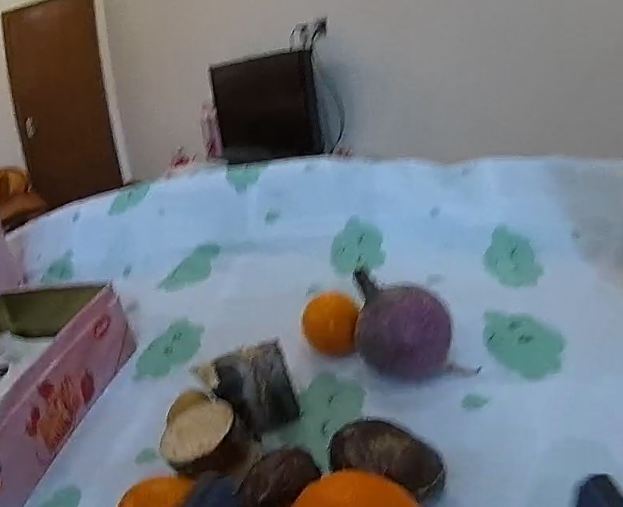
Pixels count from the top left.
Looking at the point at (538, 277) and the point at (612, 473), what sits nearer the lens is the point at (612, 473).
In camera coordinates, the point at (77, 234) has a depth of 490 mm.
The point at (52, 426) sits 232 mm from the camera.
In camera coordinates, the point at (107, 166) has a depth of 4192 mm.
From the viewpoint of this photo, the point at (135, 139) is 3848 mm away.
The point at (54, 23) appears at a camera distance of 3571 mm.
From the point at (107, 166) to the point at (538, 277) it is 4454 mm.
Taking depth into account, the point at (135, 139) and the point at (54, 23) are 1421 mm apart.
